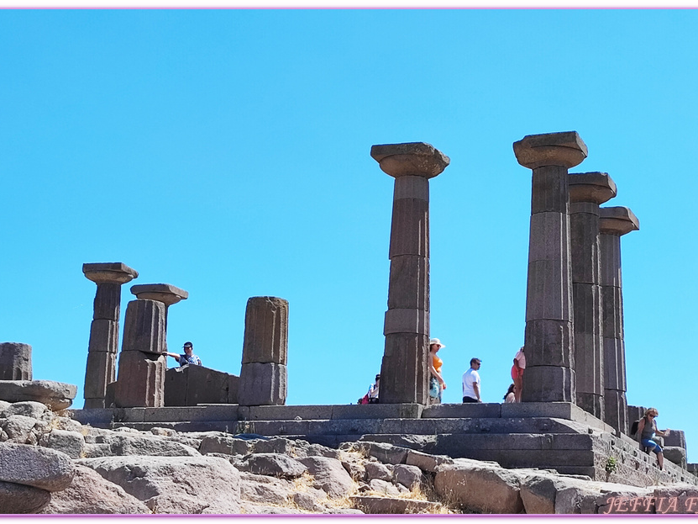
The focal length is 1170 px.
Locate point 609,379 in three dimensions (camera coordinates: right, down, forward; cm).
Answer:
(564, 255, 2539)

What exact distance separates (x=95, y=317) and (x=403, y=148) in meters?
11.8

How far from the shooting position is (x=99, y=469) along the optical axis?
39.0 ft

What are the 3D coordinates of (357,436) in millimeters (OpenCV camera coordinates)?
(140, 2904, 19593)

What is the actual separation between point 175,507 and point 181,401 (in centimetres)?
1442

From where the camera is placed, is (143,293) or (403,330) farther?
(143,293)

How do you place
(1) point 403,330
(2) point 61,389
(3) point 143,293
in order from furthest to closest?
1. (3) point 143,293
2. (1) point 403,330
3. (2) point 61,389

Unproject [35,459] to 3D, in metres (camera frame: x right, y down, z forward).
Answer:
(-2.56, 1.61, 9.61)

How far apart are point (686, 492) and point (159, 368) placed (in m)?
13.7

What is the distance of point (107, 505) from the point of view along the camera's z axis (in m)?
10.7

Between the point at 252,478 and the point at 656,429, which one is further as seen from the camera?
the point at 656,429

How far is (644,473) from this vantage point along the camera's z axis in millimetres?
20426

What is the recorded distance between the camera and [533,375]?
21076 millimetres

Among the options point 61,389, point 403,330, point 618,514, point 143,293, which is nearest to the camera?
point 618,514

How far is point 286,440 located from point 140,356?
7502mm

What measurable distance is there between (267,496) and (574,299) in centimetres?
1250

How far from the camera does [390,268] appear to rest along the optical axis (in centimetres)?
2259

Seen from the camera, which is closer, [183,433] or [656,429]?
[183,433]

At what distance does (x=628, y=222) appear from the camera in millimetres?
26404

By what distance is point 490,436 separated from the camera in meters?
18.5

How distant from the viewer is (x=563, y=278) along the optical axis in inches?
847

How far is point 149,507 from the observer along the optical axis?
1116cm

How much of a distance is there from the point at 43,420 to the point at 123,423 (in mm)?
6317
